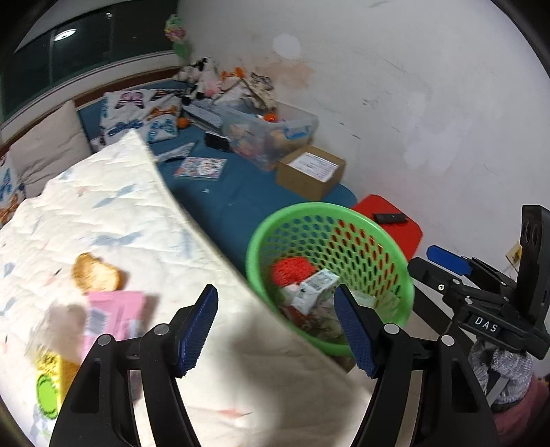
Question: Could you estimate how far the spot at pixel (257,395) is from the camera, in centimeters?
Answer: 14.7

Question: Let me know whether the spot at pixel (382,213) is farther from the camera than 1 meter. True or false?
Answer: False.

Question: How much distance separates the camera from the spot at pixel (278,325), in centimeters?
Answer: 19.7

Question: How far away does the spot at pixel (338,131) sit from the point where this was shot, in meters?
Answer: 0.845

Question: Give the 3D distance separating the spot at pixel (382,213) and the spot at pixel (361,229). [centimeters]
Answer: 38.3

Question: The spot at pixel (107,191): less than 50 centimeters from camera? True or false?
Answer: True.

